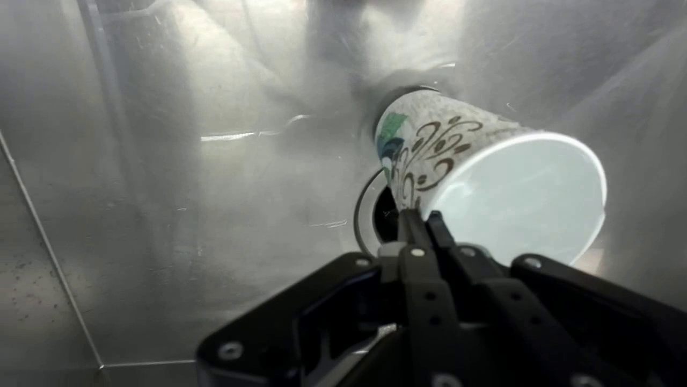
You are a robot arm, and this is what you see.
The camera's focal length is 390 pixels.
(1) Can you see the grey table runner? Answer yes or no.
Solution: no
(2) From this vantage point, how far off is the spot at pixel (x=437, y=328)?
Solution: 8.6 cm
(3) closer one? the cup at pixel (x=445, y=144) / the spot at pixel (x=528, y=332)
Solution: the spot at pixel (x=528, y=332)
